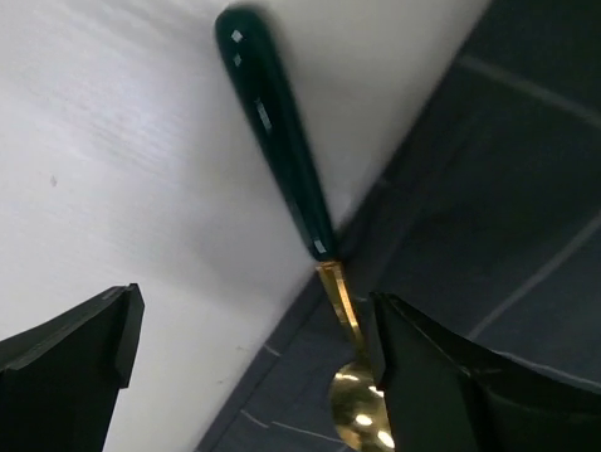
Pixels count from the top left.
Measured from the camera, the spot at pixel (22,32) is 6 in away.
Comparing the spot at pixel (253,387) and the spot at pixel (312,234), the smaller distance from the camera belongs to the spot at pixel (312,234).
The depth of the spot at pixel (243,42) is 5 in.
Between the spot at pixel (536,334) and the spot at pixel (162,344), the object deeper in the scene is the spot at pixel (162,344).
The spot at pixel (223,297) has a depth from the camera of 8 in.
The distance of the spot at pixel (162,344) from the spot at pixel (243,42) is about 5 in.
